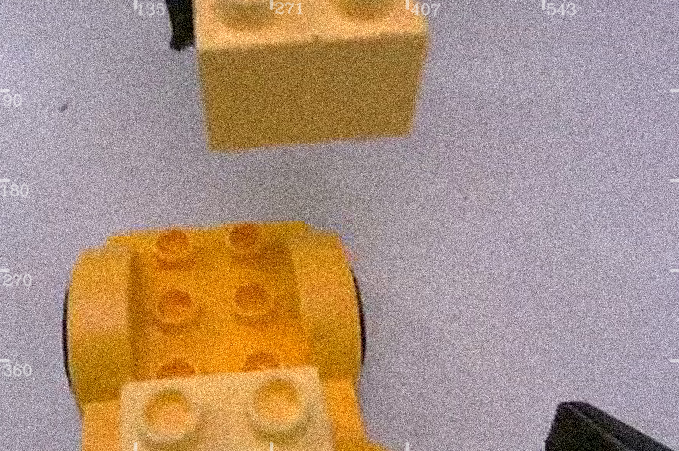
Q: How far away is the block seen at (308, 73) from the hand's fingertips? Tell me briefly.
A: Roughly 5.6 centimeters.
